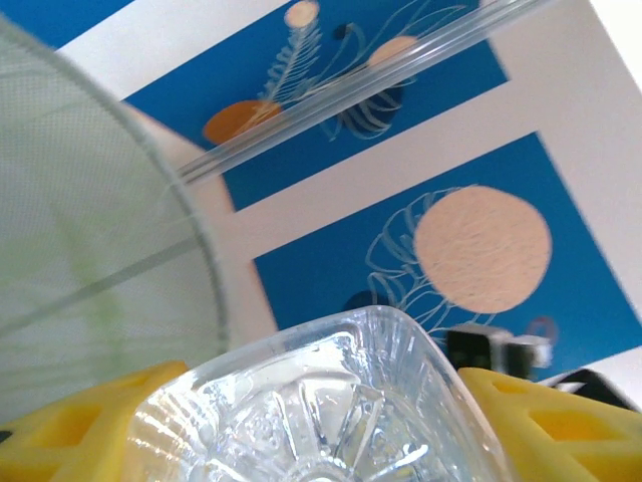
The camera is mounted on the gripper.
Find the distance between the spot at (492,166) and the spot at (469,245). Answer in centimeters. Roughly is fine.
16 centimeters
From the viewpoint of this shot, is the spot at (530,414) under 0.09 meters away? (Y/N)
Y
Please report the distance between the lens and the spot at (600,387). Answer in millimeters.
292 millimeters
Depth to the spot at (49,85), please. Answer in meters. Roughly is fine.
0.26 meters
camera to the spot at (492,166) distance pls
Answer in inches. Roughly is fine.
29 inches
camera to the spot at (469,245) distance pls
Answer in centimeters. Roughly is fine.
74 centimeters
